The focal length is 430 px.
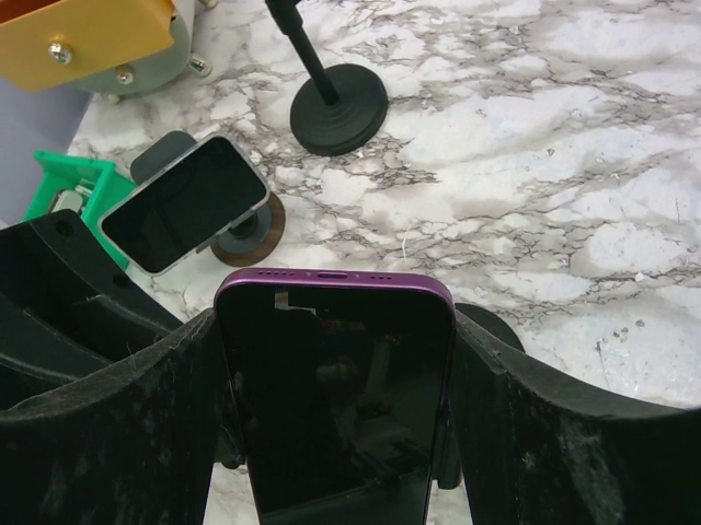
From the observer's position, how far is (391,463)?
0.487 feet

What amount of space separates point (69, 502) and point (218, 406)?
0.204 ft

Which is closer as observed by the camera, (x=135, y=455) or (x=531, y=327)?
(x=135, y=455)

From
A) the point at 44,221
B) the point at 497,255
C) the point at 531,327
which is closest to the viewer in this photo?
the point at 44,221

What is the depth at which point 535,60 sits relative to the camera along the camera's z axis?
424 millimetres

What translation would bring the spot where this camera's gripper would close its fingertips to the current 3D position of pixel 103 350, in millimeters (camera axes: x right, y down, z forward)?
(-102, 17, 34)

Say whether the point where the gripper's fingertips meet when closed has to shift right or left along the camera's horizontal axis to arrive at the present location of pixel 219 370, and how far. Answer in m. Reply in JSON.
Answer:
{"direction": "left", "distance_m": 0.035}

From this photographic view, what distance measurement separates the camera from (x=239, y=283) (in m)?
0.120

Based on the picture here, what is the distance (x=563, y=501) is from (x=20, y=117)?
2.586ft

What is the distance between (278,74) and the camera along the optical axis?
1.744 ft

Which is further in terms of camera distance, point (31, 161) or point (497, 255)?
point (31, 161)

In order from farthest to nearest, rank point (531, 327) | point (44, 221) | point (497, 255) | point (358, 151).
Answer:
point (358, 151) > point (497, 255) > point (531, 327) > point (44, 221)

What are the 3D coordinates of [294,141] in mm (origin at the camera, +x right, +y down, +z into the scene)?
(-68, -142, 490)

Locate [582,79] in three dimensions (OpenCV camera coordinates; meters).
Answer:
(0.216, -0.177, 0.402)

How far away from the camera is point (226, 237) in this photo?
466 mm

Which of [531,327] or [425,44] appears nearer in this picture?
[531,327]

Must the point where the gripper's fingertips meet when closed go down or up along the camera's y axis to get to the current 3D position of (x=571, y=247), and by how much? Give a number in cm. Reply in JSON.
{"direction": "up", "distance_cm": 3.5}

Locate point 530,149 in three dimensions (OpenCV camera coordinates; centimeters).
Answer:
(16.4, -10.8, 39.7)

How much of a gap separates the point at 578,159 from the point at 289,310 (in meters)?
0.354

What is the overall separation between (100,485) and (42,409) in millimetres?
16

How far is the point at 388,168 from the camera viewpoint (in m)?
0.440

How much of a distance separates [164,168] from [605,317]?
0.384m

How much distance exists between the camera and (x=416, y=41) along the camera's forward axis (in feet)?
1.571

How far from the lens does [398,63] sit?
1.565 feet

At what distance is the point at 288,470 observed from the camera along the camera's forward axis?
0.151 meters

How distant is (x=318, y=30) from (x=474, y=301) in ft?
1.291

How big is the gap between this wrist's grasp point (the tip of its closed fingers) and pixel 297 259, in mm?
298
